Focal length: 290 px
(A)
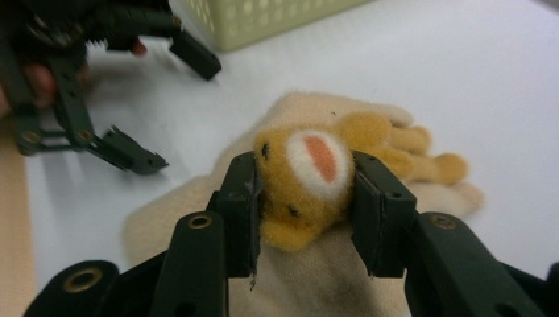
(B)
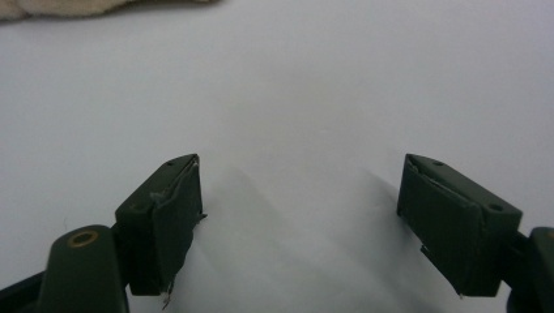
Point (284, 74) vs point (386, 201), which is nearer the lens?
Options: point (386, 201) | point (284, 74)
point (386, 201)
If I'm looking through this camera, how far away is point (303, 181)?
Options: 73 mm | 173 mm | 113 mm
113 mm
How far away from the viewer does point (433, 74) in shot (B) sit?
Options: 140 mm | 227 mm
140 mm
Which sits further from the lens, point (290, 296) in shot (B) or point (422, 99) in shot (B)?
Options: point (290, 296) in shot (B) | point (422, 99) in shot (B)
point (422, 99) in shot (B)
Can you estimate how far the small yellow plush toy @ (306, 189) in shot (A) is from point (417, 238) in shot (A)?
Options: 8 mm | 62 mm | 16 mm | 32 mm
32 mm
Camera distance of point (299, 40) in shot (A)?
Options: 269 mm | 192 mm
269 mm
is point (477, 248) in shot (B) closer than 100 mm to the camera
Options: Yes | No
Yes
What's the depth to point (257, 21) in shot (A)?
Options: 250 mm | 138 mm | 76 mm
250 mm
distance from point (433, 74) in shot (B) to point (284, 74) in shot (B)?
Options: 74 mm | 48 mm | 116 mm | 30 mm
74 mm
